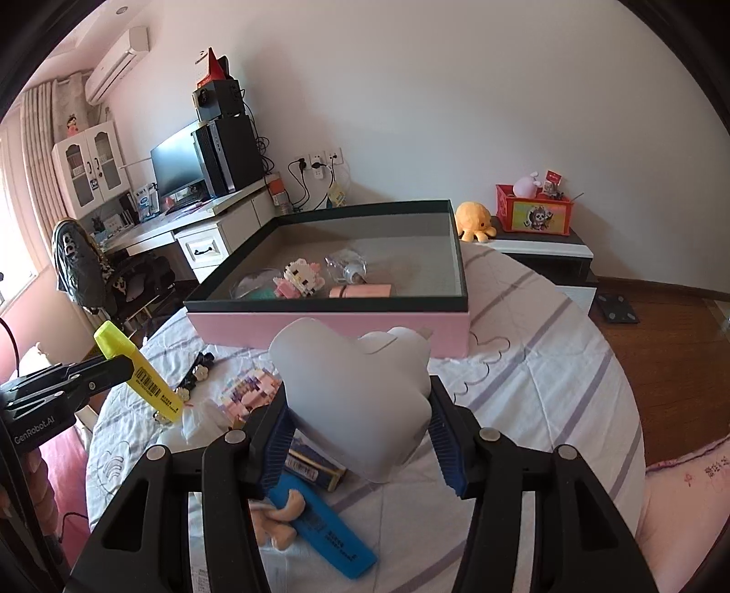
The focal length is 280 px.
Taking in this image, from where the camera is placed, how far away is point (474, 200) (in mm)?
1195

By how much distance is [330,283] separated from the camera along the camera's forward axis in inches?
13.06

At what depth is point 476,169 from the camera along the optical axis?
1.098 meters

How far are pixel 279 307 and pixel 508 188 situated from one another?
4.190 feet

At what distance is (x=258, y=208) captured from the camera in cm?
121.1

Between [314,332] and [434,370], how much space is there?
0.456 ft

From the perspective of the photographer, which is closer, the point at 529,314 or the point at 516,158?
the point at 529,314

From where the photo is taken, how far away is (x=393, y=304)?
0.657 ft

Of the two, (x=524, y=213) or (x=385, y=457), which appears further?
(x=524, y=213)

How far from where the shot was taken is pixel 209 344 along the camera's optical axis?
291 millimetres

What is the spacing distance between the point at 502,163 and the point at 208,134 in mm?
1332

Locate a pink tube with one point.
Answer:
[360, 290]

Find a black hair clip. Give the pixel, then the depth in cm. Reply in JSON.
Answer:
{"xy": [196, 373], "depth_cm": 24.1}

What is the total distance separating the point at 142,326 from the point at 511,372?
82.64 inches

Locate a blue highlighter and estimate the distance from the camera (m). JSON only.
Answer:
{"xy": [329, 534], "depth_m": 0.119}

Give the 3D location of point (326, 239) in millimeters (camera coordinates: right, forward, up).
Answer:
(-53, 434, 115)

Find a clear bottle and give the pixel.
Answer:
[348,269]

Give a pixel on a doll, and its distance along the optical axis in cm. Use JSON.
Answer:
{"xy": [273, 529], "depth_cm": 11.8}

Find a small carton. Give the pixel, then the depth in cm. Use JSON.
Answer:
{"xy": [315, 470], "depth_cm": 14.8}

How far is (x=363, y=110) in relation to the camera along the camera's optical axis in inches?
41.28

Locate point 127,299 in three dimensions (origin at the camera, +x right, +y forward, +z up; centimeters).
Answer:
(-143.5, 130.5, 8.5)

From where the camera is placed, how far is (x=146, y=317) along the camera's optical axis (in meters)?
1.546

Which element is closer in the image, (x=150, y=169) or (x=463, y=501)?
(x=463, y=501)
